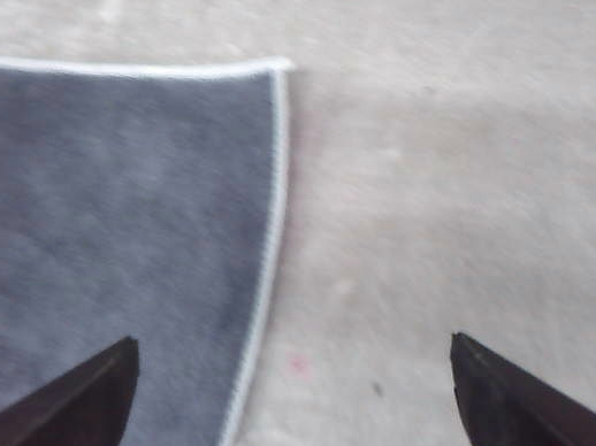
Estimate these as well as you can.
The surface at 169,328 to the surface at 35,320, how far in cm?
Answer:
7.3
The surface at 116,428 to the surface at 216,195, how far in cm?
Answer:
17.6
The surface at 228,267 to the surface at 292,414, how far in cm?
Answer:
7.7
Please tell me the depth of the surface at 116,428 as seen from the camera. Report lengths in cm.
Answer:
10.9
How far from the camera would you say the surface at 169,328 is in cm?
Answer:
25.8
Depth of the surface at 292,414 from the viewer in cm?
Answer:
23.4
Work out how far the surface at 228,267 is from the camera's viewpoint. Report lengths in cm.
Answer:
26.2
